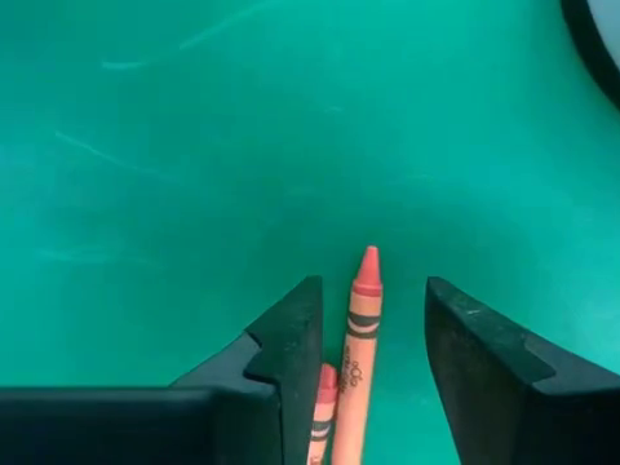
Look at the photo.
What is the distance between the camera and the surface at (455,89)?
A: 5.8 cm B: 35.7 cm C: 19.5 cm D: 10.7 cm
D

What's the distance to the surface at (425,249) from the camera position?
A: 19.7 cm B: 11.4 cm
B

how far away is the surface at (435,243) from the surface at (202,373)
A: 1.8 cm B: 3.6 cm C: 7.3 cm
C

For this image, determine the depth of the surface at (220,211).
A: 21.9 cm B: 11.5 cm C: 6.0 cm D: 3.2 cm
B

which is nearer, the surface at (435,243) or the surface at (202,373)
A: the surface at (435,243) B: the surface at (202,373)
B

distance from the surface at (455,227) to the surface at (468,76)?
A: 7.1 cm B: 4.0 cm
B

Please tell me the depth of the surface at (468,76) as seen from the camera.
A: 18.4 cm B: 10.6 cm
B

